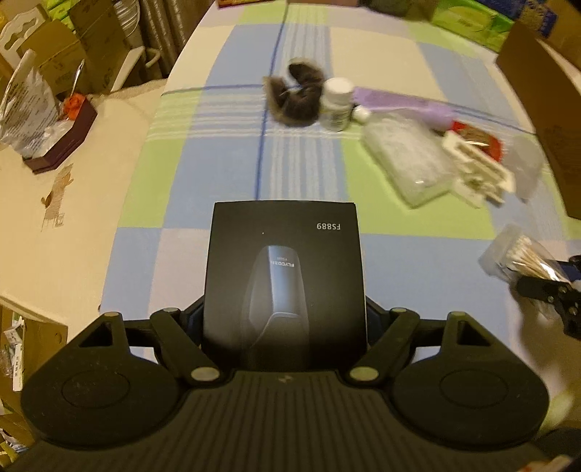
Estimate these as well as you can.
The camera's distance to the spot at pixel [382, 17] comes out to thirty-five centimetres.
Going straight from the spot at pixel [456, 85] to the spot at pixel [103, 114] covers eighty-nine centimetres.
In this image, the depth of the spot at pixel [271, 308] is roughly eleven centimetres.
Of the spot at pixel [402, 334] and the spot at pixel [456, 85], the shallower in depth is the spot at pixel [402, 334].
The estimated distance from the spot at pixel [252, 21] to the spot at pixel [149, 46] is one hundred thirty-three centimetres.
